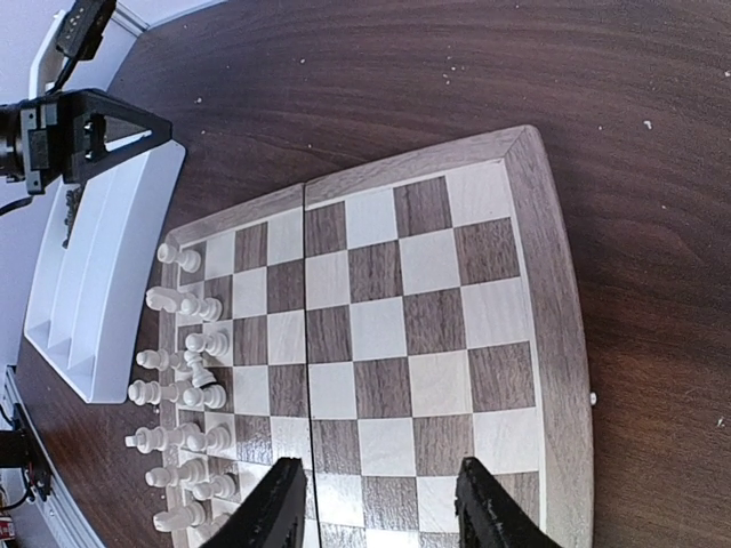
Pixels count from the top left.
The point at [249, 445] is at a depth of 214 mm.
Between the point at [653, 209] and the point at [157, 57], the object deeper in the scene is the point at [157, 57].
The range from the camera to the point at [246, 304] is 238 mm.
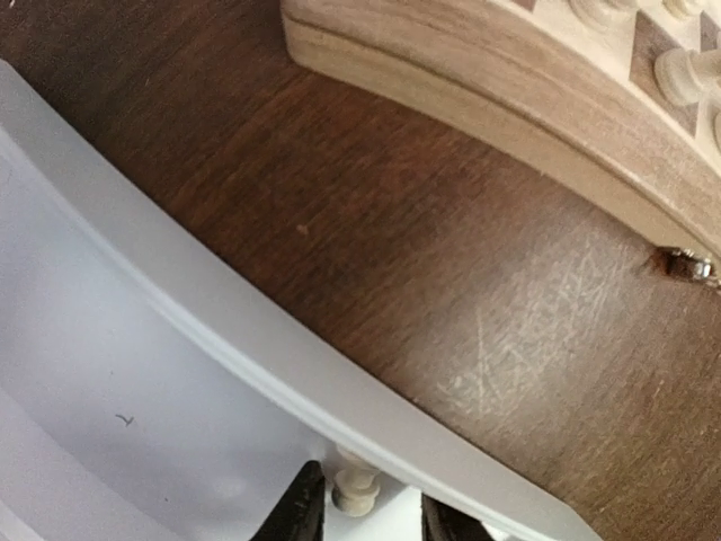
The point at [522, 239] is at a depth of 99 mm.
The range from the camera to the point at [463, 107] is 79 mm.
